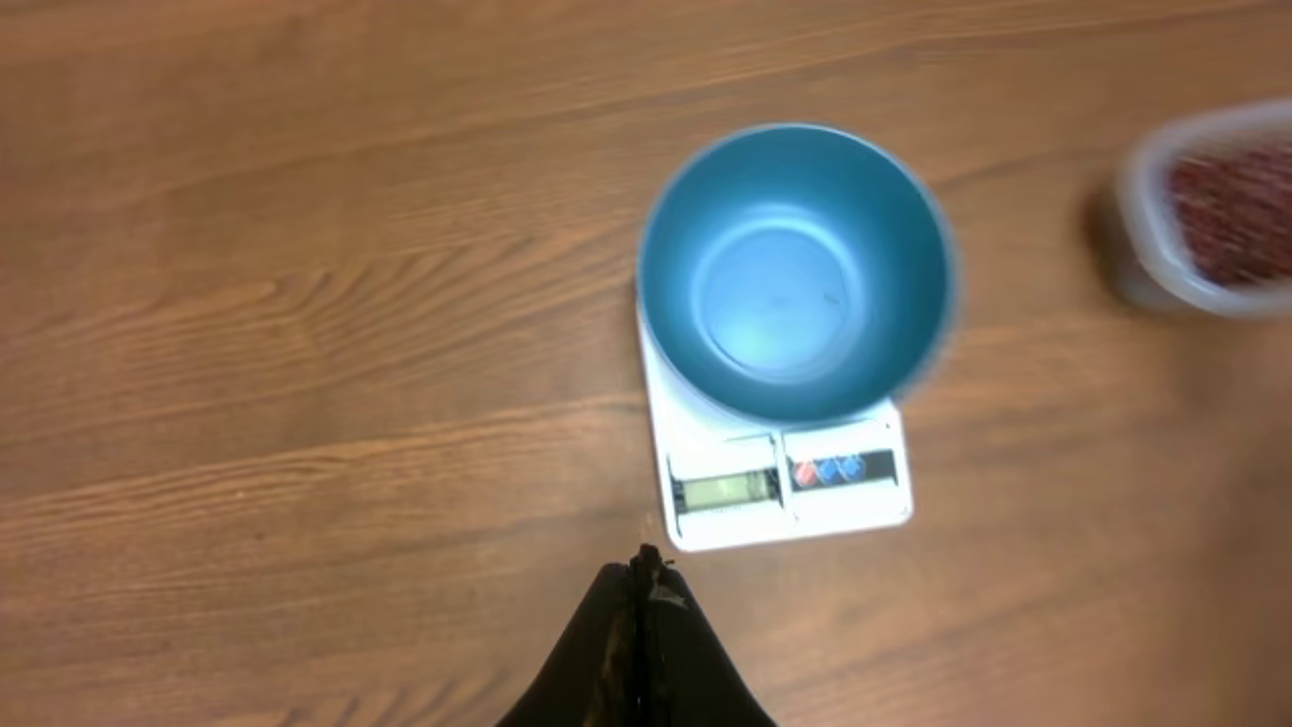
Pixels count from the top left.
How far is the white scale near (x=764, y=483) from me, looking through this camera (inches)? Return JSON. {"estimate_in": 16.2}
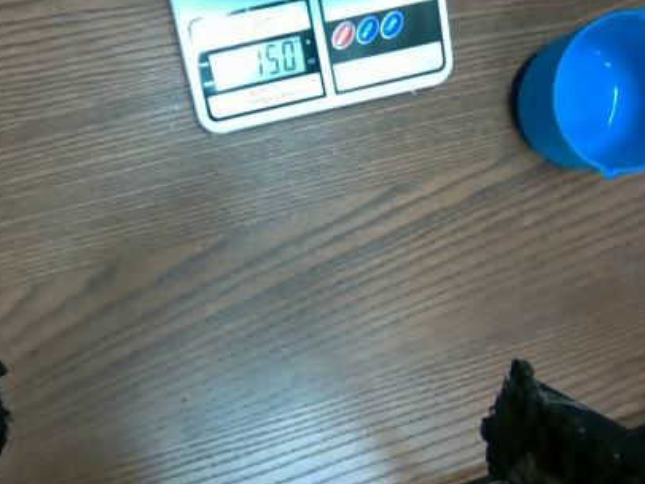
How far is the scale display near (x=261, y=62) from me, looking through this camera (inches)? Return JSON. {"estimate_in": 11.4}
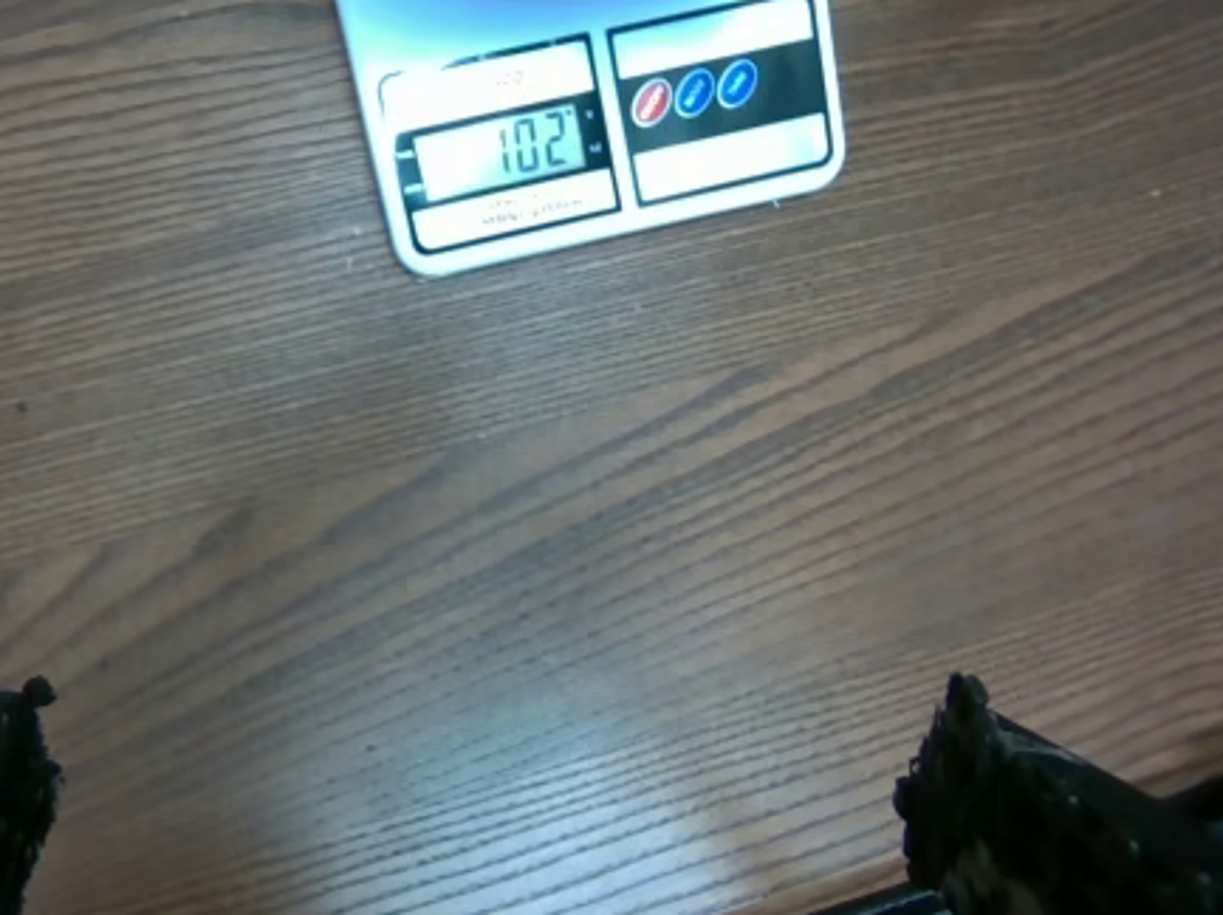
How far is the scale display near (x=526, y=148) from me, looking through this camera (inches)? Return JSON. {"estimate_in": 11.5}
